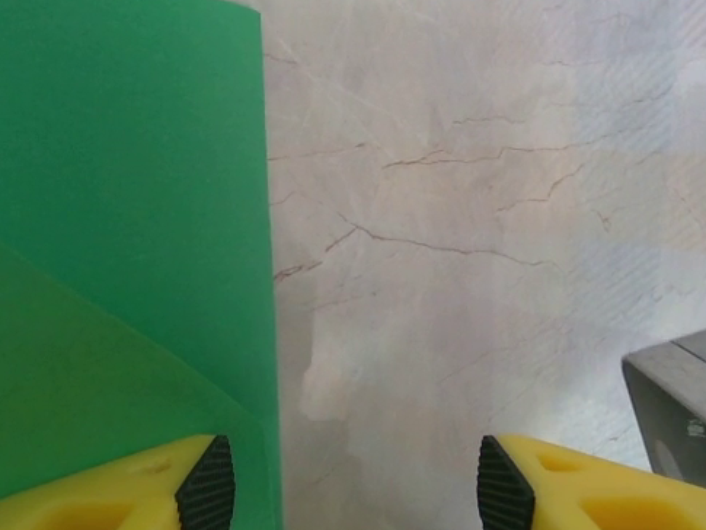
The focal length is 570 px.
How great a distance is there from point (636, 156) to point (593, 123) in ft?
0.165

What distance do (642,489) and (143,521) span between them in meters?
0.060

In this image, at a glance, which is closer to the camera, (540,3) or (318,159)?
(318,159)

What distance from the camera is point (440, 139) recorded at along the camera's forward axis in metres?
0.139

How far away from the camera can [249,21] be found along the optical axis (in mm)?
95

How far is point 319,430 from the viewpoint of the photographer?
0.406ft

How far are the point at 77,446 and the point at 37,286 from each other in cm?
2.5

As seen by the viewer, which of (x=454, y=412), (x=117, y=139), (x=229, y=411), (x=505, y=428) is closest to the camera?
(x=117, y=139)

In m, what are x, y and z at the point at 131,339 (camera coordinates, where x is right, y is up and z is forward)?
(-0.033, -0.011, 0.086)

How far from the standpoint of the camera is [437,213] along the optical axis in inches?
5.65

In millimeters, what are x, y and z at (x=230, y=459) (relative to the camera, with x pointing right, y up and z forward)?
(-21, -33, 97)

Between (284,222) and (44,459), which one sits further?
(284,222)

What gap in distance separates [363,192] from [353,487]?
69mm

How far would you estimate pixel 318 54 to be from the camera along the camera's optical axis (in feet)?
0.354

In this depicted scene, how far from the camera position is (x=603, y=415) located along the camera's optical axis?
257 millimetres

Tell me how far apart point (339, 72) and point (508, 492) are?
0.081 m

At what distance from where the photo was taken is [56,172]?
0.075 meters

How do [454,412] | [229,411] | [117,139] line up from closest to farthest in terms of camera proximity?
[117,139] → [229,411] → [454,412]

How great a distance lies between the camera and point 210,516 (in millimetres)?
83

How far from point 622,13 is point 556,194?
0.262 ft

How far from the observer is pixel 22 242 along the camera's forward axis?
0.241 ft

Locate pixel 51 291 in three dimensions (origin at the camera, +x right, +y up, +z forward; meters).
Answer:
(-0.041, -0.004, 0.077)

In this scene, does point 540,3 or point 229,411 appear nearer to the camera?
point 229,411
